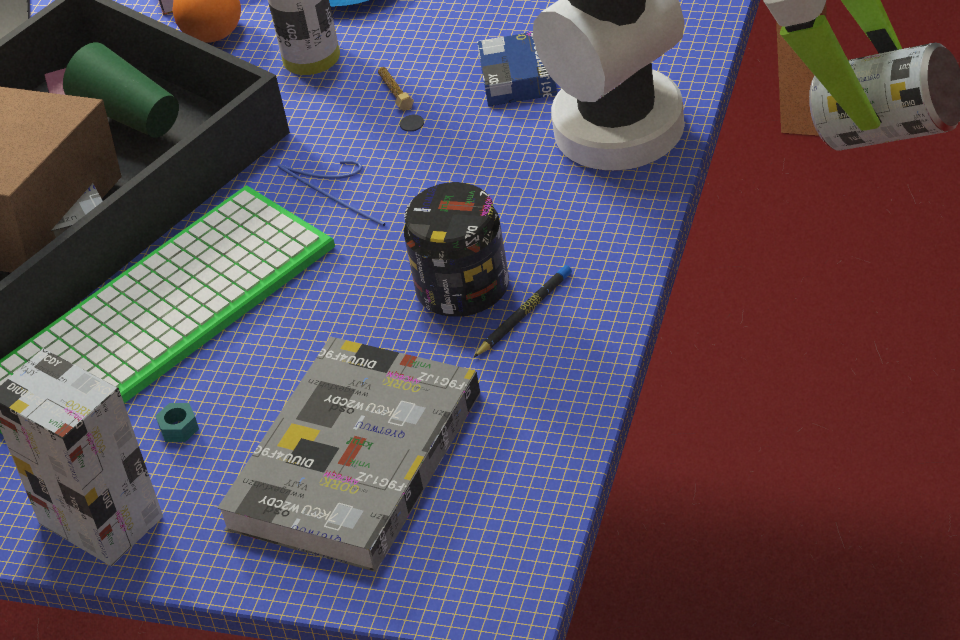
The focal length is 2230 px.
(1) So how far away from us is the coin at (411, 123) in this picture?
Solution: 2.26 m
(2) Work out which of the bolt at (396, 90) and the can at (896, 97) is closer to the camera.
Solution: the can
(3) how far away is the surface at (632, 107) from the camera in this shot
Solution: 2.15 m
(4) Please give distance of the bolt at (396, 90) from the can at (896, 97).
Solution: 0.63 m
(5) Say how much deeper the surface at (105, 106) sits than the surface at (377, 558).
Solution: 0.42 m
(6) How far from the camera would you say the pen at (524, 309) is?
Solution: 2.03 m
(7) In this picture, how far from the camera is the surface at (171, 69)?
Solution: 2.34 m
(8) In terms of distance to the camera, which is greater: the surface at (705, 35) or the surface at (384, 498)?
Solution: the surface at (705, 35)
